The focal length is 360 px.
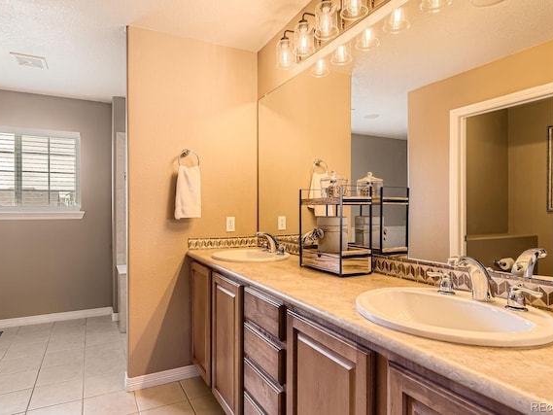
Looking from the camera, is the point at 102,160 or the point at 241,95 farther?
the point at 102,160

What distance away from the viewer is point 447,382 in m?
0.73

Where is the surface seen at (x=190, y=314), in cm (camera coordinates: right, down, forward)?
(-60, 75, 252)

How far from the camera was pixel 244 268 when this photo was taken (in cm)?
185

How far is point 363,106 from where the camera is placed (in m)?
1.78

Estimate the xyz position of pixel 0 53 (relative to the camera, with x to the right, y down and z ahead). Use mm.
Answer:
(-2076, -1155, 2737)

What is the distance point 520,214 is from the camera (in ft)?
3.78

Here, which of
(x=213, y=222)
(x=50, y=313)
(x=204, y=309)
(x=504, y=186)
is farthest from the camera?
(x=50, y=313)

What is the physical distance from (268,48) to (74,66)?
1640mm

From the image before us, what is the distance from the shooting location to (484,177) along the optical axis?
1277 mm

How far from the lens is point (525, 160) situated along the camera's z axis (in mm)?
1142

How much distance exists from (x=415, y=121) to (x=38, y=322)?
156 inches

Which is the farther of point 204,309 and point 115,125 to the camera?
point 115,125

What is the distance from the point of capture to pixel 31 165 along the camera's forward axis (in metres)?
3.75

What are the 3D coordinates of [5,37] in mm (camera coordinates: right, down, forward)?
(-1838, -1153, 2466)

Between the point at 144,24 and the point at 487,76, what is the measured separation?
6.79 ft

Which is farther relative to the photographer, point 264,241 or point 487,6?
point 264,241

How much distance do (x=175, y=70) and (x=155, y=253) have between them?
126 cm

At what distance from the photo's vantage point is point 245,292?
5.45ft

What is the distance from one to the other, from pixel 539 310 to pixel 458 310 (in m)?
0.21

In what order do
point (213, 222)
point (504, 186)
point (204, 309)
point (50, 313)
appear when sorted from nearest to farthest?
1. point (504, 186)
2. point (204, 309)
3. point (213, 222)
4. point (50, 313)

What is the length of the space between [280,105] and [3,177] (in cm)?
300

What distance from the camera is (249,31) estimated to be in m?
2.44
